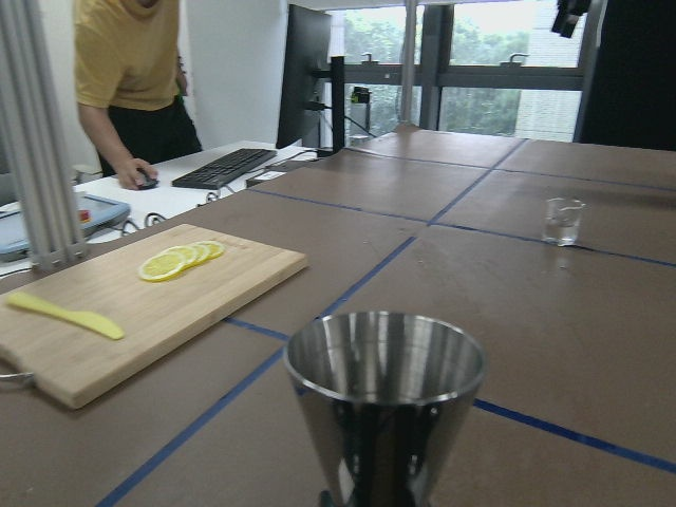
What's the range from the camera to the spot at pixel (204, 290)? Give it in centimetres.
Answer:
About 56.7 centimetres.
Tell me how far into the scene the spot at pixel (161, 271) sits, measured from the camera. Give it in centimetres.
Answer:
It's roughly 60.1 centimetres from the lens.
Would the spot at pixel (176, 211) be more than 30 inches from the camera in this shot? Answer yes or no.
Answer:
Yes.
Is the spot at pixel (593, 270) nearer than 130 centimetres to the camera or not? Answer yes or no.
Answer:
Yes.
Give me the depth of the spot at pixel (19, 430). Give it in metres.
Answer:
The depth is 0.392 metres.
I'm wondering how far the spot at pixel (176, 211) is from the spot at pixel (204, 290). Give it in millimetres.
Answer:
680 millimetres or so.
